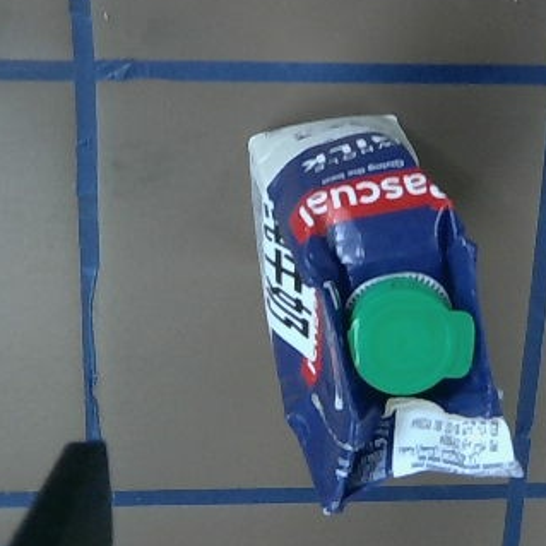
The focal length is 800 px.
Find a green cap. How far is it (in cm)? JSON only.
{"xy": [411, 341], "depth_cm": 21.9}
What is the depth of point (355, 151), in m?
0.263
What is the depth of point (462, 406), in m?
0.222
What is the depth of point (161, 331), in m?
0.419
